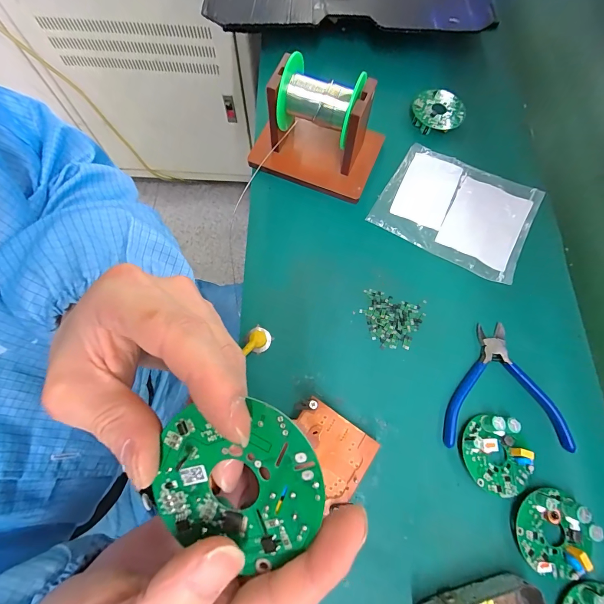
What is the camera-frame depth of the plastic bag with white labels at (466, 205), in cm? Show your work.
Edge pixels: (384, 186), (525, 241)
Physical size parallel to the image plane: about 17.2 cm
Apparent size = sqrt((525 - 384)^2 + (241 - 186)^2) = 151 px
Focal length: about 330 px
Depth = focal length * physical size / apparent size = 330 * 17.2 / 151 = 37.6 cm
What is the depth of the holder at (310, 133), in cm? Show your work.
Edge pixels: (267, 107), (384, 141)
Physical size parallel to the image plane: about 13.1 cm
Apparent size = sqrt((384 - 267)^2 + (141 - 107)^2) = 122 px
Depth = focal length * physical size / apparent size = 330 * 13.1 / 122 = 35.4 cm
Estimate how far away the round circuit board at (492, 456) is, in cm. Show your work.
Edge pixels: (498, 415), (498, 496)
Physical size parallel to the image plane: about 7.0 cm
Apparent size = 496 - 415 = 81 px
Depth = focal length * physical size / apparent size = 330 * 7.0 / 81 = 28.5 cm
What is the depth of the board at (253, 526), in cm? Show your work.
Edge pixels: (142, 493), (325, 493)
Physical size parallel to the image plane: about 6.7 cm
Apparent size = 325 - 142 = 183 px
Depth = focal length * physical size / apparent size = 330 * 6.7 / 183 = 12.1 cm
